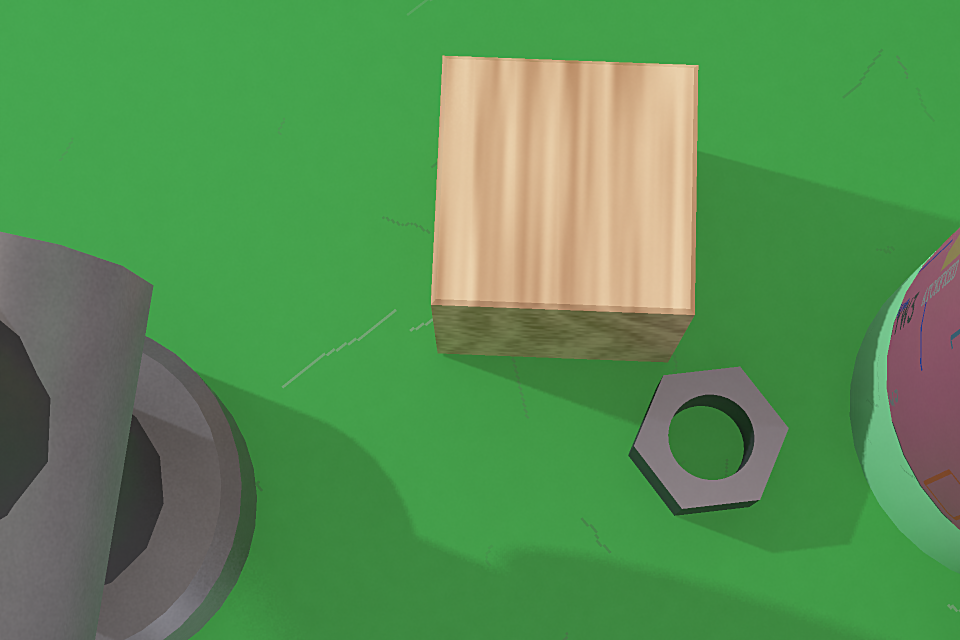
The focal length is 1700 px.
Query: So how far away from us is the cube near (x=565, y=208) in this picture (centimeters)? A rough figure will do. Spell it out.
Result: thirty-seven centimetres
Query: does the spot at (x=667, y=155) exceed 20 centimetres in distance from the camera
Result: yes
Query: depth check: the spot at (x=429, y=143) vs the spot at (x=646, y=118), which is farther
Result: the spot at (x=429, y=143)
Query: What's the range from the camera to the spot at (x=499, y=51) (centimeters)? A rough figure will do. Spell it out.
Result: forty-four centimetres
